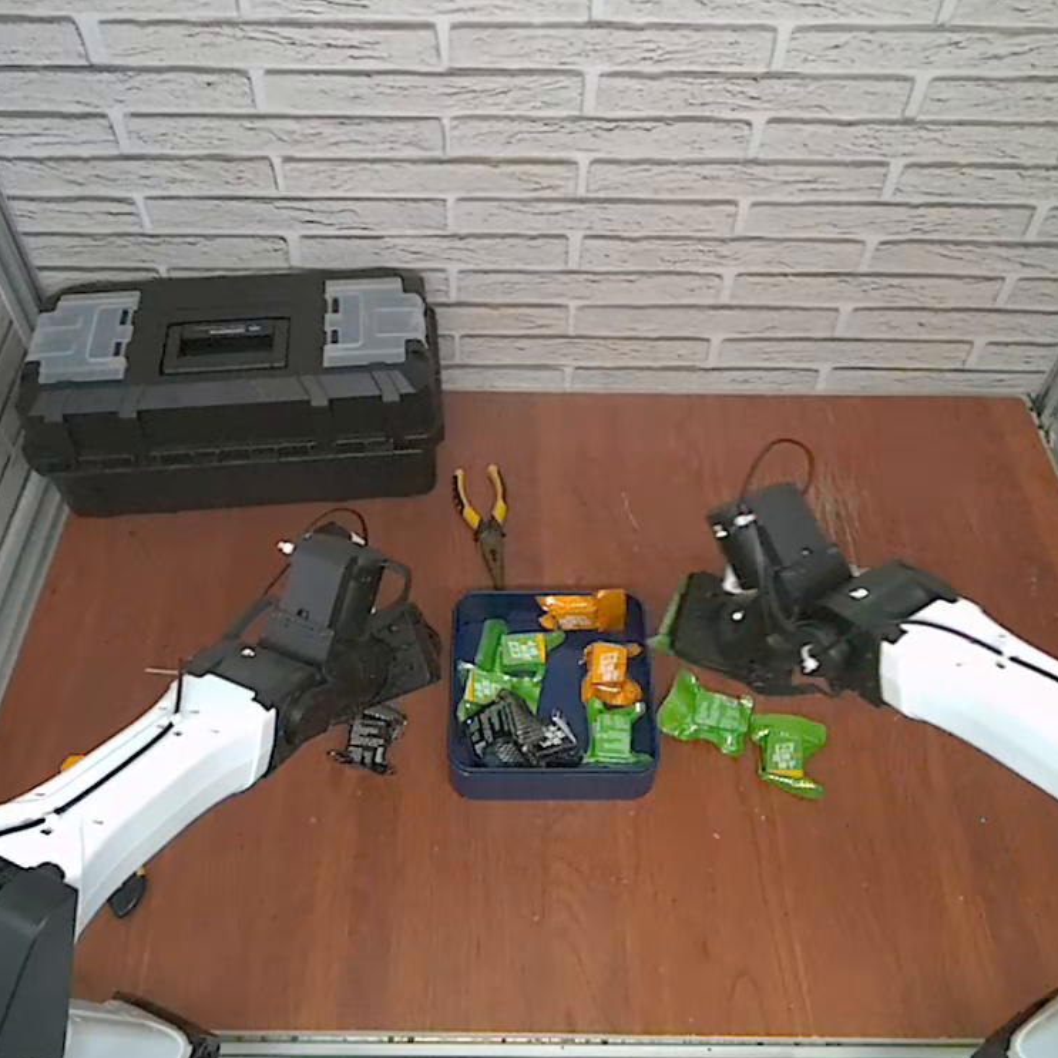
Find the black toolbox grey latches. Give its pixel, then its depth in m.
(138, 392), 0.988 m
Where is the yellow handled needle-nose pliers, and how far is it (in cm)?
(490, 531), 110.3 cm
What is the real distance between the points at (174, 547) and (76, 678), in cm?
16.5
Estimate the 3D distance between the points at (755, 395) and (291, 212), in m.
0.579
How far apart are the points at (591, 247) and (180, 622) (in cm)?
58.2
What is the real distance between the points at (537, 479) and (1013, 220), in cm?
57.3
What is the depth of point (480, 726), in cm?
93.3
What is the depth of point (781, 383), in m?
1.267
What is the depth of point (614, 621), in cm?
100.2
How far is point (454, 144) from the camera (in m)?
1.023
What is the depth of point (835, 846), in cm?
90.2
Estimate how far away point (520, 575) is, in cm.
106.6
